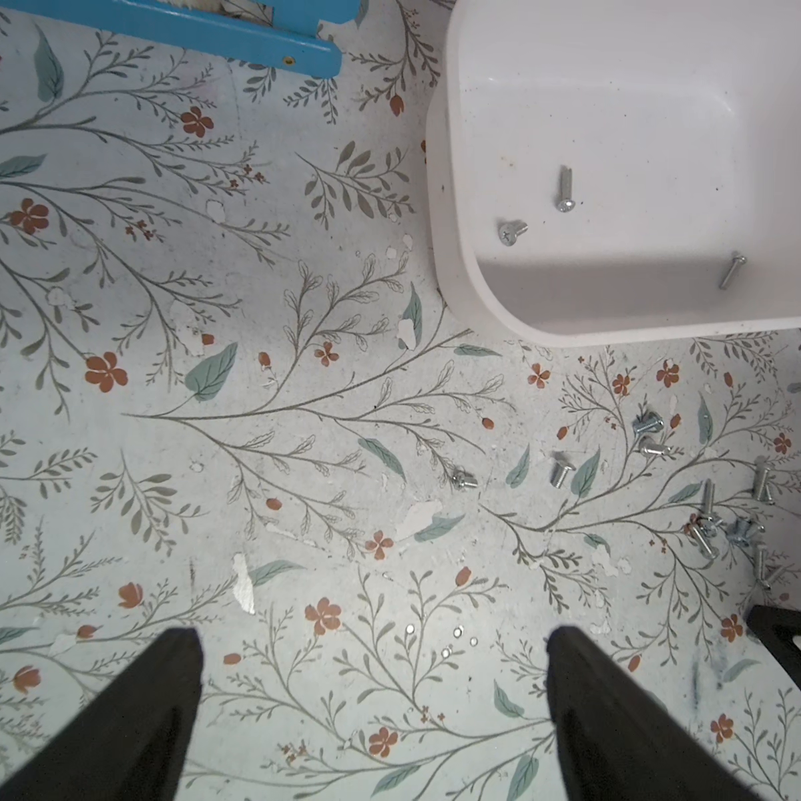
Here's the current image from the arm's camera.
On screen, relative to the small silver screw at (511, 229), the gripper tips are lower.
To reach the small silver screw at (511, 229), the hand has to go right.
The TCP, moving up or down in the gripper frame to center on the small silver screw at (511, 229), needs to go 2 inches up.
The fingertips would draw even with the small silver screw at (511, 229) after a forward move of 8 inches.
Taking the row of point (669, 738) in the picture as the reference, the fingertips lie above it.
